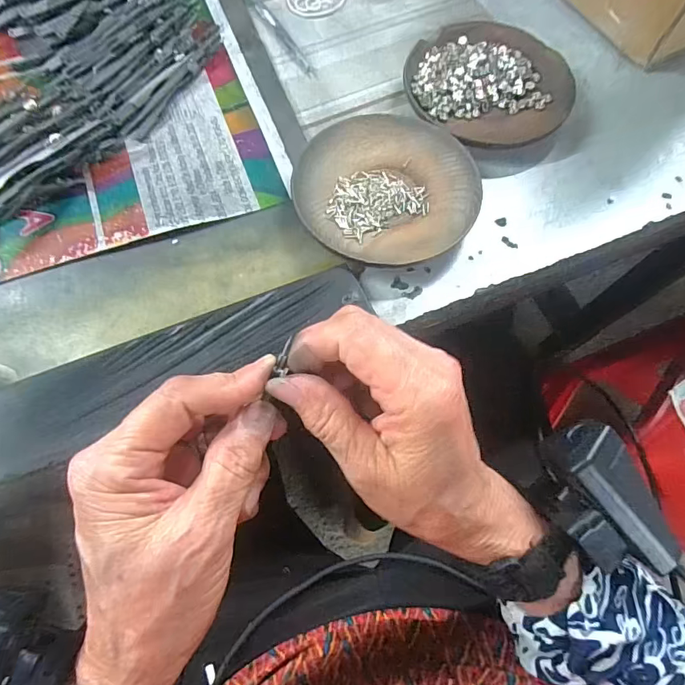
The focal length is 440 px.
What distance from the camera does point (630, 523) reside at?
0.198m

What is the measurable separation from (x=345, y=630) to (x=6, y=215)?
1.104ft

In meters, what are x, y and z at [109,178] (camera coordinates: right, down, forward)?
(-0.156, -0.109, 0.291)

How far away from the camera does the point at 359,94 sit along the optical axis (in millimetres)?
333

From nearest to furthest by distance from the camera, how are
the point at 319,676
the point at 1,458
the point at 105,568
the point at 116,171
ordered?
the point at 105,568, the point at 1,458, the point at 319,676, the point at 116,171

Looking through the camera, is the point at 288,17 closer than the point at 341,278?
No

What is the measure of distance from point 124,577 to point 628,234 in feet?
1.102

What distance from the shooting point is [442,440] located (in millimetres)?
168

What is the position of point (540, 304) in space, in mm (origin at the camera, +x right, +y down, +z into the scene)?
(334, -63, 769)

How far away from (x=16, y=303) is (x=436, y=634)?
33.0 centimetres

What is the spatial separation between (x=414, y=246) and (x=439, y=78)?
0.441 ft

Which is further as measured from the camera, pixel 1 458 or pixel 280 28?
pixel 280 28

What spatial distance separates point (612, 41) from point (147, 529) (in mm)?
457

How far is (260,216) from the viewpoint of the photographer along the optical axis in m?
0.286

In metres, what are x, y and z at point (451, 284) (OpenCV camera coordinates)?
(0.066, -0.035, 0.275)

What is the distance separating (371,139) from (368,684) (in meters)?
0.333

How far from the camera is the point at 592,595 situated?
8.15 inches

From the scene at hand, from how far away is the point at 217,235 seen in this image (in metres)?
0.279

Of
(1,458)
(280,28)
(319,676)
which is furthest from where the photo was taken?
(280,28)

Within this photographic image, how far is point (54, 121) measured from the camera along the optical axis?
0.925 ft

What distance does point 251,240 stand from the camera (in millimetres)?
279

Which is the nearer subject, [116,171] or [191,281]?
[191,281]

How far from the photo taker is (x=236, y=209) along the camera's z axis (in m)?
0.285
